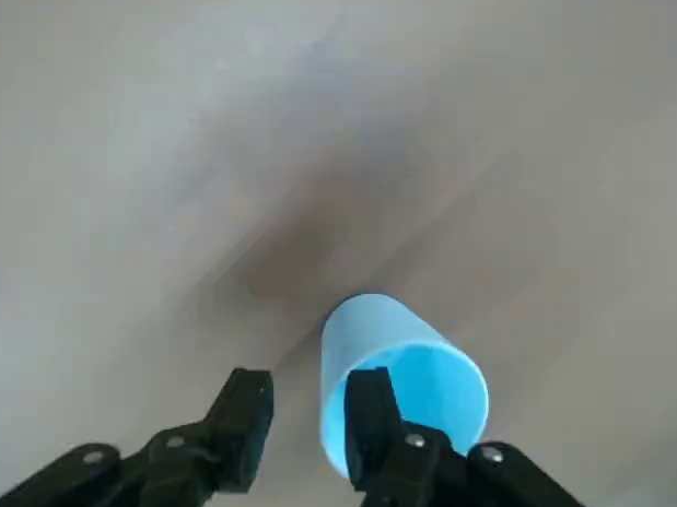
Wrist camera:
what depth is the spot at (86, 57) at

I'd say 8 in.

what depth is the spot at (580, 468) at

I'd say 13 in.

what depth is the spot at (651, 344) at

I'd say 12 in.

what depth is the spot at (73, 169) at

I'd say 8 in.

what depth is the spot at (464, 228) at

I'd say 10 in.

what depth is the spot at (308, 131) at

I'd say 9 in.

